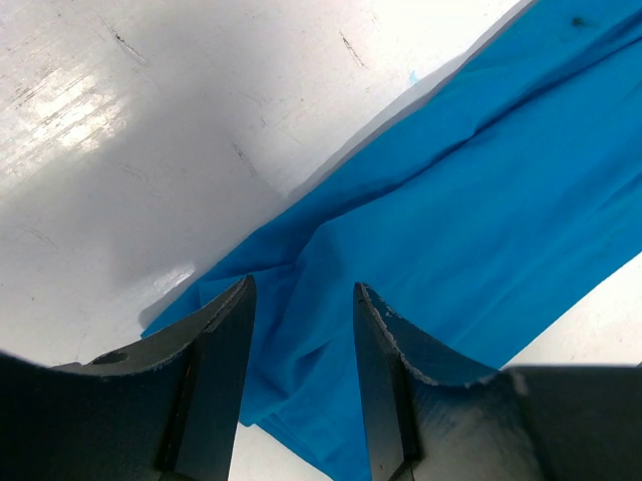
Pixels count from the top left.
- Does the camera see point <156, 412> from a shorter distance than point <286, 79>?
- yes
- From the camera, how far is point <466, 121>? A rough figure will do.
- 18 centimeters
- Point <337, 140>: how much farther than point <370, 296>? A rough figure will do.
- 5 centimeters
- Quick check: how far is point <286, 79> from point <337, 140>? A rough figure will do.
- 3 centimeters
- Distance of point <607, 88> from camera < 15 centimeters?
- no
